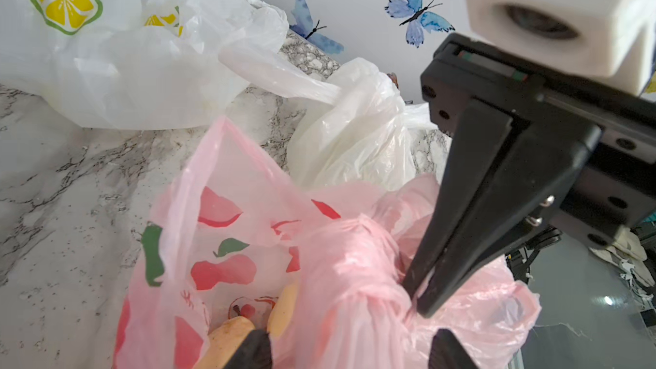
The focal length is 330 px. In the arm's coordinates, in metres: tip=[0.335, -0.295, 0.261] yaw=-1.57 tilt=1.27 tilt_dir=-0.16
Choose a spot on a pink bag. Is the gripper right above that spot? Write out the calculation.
Pink bag: pixel (346, 358)
Spot straight below the gripper: (337, 347)
Offset right in the image ≈ 0.003 m
Offset up in the image ≈ -0.002 m
Image right, in the arm's axes = (cos(yaw), sin(yaw)) = (cos(-1.57), sin(-1.57)) = (0.001, -1.000)
Image up, in the arm's axes = (-sin(yaw), cos(yaw)) = (1.000, 0.001)
Move = offset right · image right + offset up · image up = 0.003 · (0.001, -1.000) + (-0.002) · (1.000, 0.001) = (-0.002, -0.003) m
New position = tip + move = (0.335, -0.295) + (-0.002, -0.003) = (0.333, -0.298) m
Length of the move = √((-0.002)² + (-0.003)²) = 0.004 m
Lined up (within 0.02 m)? 0.004 < 0.02, so yes
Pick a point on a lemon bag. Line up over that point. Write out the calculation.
Lemon bag: pixel (95, 21)
Spot straight below the gripper: (337, 347)
Offset right in the image ≈ -0.194 m
Offset up in the image ≈ 0.271 m
Image right, in the arm's axes = (cos(yaw), sin(yaw)) = (cos(-1.57), sin(-1.57)) = (0.001, -1.000)
Image up, in the arm's axes = (-sin(yaw), cos(yaw)) = (1.000, 0.001)
Move = offset right · image right + offset up · image up = -0.194 · (0.001, -1.000) + 0.271 · (1.000, 0.001) = (0.271, 0.194) m
New position = tip + move = (0.335, -0.295) + (0.271, 0.194) = (0.606, -0.101) m
Length of the move = √(0.271² + 0.194²) = 0.333 m
Lined up before the move (within 0.02 m)? 0.333 ≥ 0.02, so no
